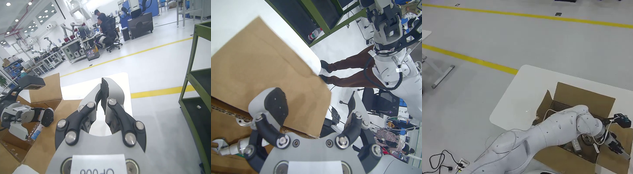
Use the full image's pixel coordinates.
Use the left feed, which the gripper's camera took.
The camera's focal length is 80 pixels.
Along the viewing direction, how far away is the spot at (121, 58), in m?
2.231 meters
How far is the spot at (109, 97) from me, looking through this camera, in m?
0.097 meters
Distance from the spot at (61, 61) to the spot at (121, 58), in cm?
416.6 centimeters
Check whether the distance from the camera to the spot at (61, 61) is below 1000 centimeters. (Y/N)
Y
